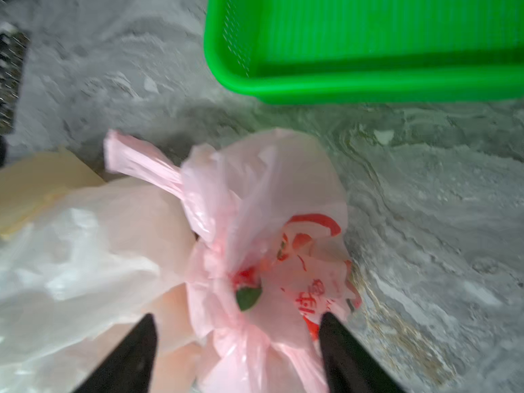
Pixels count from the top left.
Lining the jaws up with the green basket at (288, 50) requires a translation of 0.067 meters right and 0.119 meters up.
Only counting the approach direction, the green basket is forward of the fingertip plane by 0.314 meters.
